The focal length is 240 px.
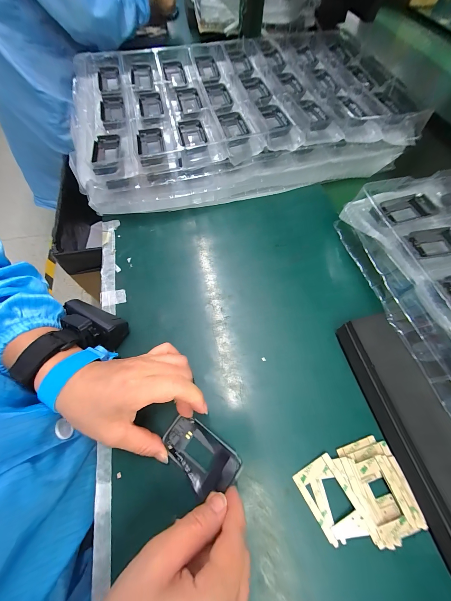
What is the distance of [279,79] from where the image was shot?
0.421 meters

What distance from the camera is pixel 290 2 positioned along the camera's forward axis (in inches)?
22.65

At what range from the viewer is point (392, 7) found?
794 millimetres

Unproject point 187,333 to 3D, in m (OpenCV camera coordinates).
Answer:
(-0.045, 0.039, 0.283)

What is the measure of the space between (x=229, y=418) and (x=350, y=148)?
419mm

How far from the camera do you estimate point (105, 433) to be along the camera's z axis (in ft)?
0.648

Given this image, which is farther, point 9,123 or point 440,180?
point 9,123

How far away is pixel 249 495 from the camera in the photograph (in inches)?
8.40

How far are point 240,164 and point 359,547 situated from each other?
0.440 metres

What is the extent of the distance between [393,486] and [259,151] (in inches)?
16.23

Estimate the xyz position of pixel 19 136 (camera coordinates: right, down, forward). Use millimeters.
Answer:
(-670, -535, 772)

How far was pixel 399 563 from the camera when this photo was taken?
0.190m

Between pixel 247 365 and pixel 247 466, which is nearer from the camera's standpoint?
pixel 247 466

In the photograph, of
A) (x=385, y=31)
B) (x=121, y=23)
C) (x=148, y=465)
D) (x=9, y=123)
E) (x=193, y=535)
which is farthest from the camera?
(x=385, y=31)

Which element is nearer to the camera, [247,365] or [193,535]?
[193,535]

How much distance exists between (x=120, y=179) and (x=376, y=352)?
1.225 ft

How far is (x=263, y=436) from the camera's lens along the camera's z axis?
9.26 inches

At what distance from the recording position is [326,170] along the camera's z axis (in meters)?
0.385

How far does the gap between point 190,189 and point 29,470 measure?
35.8 cm

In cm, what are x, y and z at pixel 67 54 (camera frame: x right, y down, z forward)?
(-38.4, -59.7, 57.5)

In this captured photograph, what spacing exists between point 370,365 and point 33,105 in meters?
0.995

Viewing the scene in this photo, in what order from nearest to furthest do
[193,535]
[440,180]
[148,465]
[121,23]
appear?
[193,535]
[148,465]
[440,180]
[121,23]

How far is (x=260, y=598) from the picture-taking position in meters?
0.185
